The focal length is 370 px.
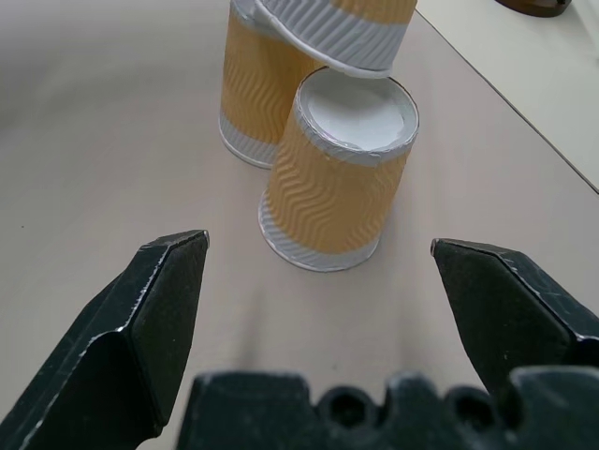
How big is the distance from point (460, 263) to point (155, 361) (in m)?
0.07

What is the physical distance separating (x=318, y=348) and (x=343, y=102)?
0.12m

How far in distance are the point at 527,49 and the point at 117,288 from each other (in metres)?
0.49

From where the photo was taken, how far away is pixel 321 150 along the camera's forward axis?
0.15 meters

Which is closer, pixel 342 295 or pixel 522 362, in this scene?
pixel 522 362

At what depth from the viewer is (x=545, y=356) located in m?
0.06

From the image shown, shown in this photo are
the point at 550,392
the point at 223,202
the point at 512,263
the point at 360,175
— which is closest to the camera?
the point at 550,392

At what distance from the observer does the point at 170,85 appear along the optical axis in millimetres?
279

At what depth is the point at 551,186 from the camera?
0.28m

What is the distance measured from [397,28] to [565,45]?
413mm

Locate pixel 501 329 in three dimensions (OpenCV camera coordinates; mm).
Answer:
(42, 21, 74)

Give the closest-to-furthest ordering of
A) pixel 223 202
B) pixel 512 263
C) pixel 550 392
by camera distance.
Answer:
pixel 550 392
pixel 512 263
pixel 223 202

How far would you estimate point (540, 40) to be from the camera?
0.42m

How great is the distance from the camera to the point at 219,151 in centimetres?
25.1

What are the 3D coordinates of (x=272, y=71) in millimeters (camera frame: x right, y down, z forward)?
(-11, -80, 192)

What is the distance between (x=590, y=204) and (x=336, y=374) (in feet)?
0.80

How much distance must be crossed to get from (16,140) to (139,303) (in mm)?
233

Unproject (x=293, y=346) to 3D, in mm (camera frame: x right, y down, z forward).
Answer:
(-1, 60, 183)

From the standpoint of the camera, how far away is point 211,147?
25.3cm

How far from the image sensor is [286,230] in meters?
0.20

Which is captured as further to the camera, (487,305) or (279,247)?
(279,247)

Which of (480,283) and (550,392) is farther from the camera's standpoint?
(480,283)

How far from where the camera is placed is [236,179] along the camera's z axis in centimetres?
23.9
